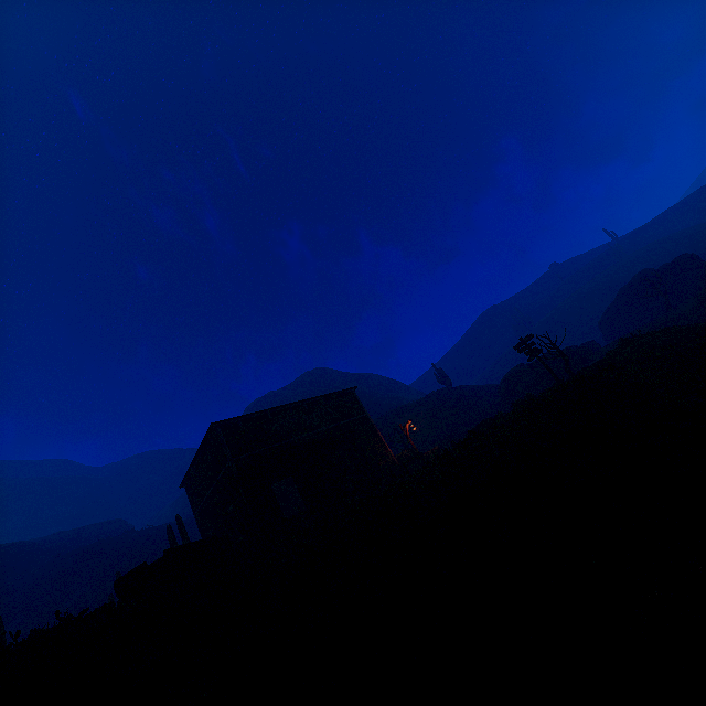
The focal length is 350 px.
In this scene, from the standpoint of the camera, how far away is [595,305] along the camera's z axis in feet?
192

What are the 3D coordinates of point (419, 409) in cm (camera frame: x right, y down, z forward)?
(775, 659, 4097)

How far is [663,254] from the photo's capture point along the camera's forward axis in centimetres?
5531

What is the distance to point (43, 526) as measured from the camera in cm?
6831

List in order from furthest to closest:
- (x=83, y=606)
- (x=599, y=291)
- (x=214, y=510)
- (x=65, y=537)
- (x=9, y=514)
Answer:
(x=9, y=514), (x=599, y=291), (x=65, y=537), (x=83, y=606), (x=214, y=510)

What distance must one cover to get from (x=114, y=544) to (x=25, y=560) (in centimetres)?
1256

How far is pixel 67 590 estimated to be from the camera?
34.0 metres

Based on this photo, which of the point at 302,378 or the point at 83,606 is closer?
the point at 83,606

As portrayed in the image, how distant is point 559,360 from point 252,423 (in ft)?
90.9

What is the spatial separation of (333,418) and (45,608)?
114ft

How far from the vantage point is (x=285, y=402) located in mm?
65188

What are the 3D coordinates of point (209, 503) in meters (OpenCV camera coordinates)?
(-8.31, 8.69, 20.38)

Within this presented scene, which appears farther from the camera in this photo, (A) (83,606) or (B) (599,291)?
(B) (599,291)

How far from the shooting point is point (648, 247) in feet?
194

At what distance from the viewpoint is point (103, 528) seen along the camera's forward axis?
2044 inches

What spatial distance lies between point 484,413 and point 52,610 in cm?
4609

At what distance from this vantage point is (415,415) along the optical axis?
4047 centimetres

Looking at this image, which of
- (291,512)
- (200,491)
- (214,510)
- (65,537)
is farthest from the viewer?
(65,537)

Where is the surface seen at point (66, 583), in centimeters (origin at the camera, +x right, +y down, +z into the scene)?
(-2813, 2260, 3469)

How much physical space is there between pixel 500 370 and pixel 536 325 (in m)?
11.1

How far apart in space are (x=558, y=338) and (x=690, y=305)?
1319 inches

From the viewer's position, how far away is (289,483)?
2694 centimetres

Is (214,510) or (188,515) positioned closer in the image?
(214,510)
